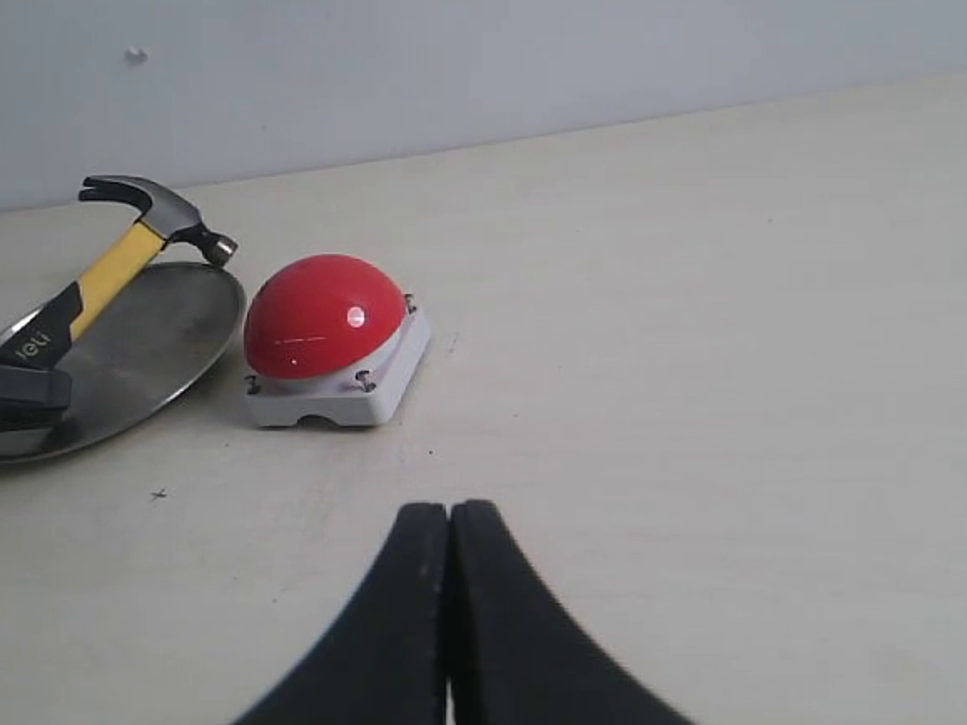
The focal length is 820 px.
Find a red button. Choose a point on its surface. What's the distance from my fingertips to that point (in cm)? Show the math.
Where the fingertips would meet: at (450, 564), depth ≈ 12.0 cm
Red button: at (326, 311), depth ≈ 43.5 cm
Ahead = object depth - fingertip depth = 43.5 - 12.0 = 31.5 cm
Right of the fingertips ≈ -6.2 cm
Down from the fingertips ≈ -4.5 cm
Total distance = sqrt(ahead^2 + right^2 + down^2) = sqrt(31.5^2 + (-6.2)^2 + (-4.5)^2) = 32.4 cm
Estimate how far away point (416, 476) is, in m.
0.406
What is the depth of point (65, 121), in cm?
79.3
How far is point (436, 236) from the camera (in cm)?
60.4
